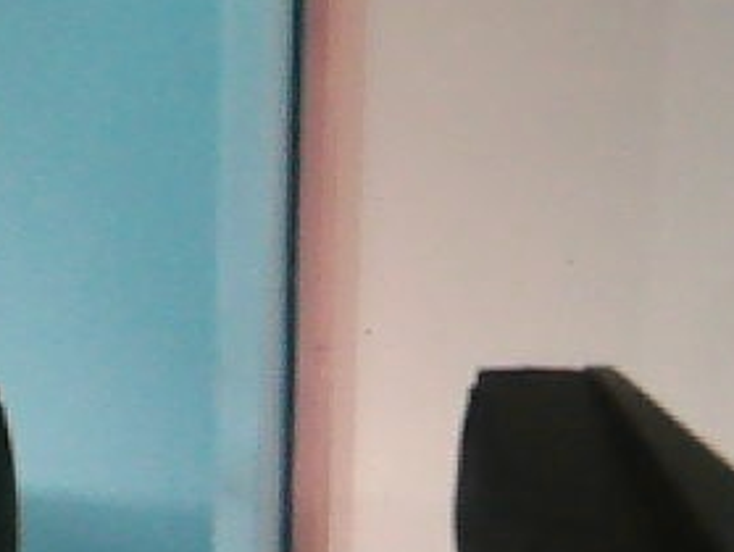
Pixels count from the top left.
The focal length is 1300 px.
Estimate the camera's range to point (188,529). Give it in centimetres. I'd estimate 24.8 cm.
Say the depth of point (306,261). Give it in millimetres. It's 235 mm away.
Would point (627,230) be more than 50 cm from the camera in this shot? no
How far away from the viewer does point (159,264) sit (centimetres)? Approximately 22.6 cm.
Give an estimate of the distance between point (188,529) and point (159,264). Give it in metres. Roughly 0.054 m in a straight line.
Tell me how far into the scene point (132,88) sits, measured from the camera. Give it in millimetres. Approximately 216 mm.
